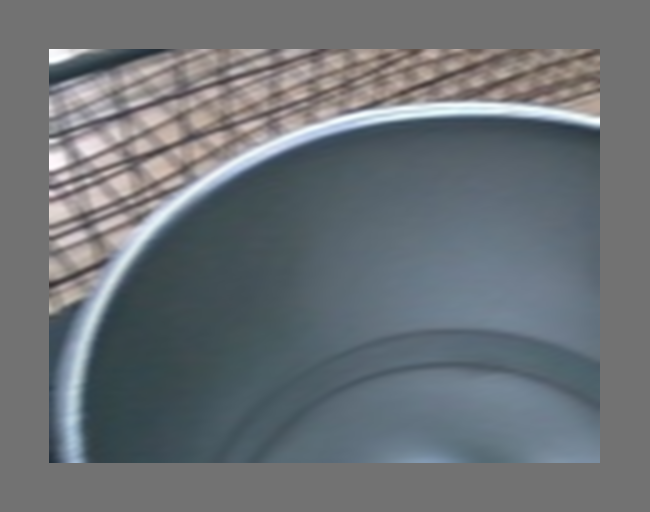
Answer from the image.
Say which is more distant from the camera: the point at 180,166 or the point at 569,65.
the point at 569,65
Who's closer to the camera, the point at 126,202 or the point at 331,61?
the point at 126,202
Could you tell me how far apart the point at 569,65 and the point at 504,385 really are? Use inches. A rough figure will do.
approx. 11 inches
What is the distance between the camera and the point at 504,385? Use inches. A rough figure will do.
approx. 4 inches
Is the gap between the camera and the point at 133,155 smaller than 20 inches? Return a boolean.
true
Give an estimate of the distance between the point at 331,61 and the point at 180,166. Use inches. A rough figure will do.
approx. 4 inches
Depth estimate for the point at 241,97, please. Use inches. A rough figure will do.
approx. 13 inches
